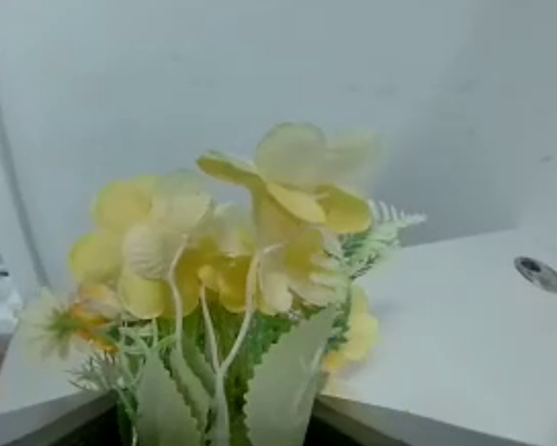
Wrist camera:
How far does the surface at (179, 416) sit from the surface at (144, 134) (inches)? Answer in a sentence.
They're about 33.4 in apart.
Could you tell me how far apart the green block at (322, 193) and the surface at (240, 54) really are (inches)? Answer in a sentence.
I can't see the green block here.
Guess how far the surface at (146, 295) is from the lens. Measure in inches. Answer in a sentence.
It's about 3.5 in away.
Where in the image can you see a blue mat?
I can't see the blue mat here.
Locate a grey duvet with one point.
The camera can't see the grey duvet from here.
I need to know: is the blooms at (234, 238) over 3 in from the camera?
Yes.
